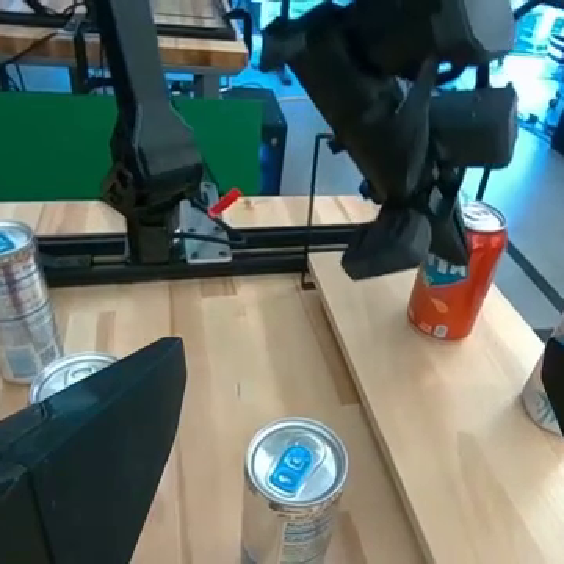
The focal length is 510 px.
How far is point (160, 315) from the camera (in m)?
0.526
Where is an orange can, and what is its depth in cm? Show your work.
Position in the image: (451, 284)
Endpoints: (431, 334), (484, 204)
Apparent size = sqrt((484 - 431)**2 + (334 - 204)**2) = 140 px
Physical size ~ 12.8 cm
Depth = focal length * physical size / apparent size = 510 * 12.8 / 140 = 46.6 cm
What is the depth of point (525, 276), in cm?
219.9
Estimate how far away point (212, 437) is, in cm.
41.6
